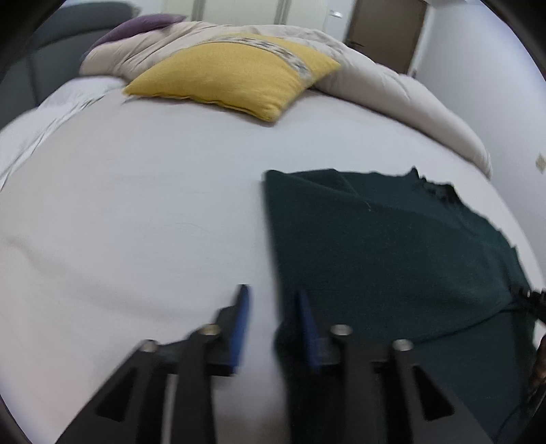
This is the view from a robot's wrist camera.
### How distant is the yellow cushion at (232, 75) from the dark green knit sweater at (392, 246)?
About 33.5 centimeters

### distance camera the bunched beige duvet at (392, 92)
About 42.9 centimeters

### Is the dark green knit sweater at (392, 246) or the yellow cushion at (232, 75) the nearer one?
The dark green knit sweater

### Is point (284, 226) nearer the camera than point (259, 386), or is it the reverse?
Point (259, 386)

### Could you estimate how far point (262, 84) is from the camera?
About 26.5 centimeters

### From the camera's point of view, which is nearer: point (244, 201) or point (309, 344)?
Point (309, 344)

### For this image, determine the depth of the white bed sheet at (136, 212).
About 14.0 centimeters

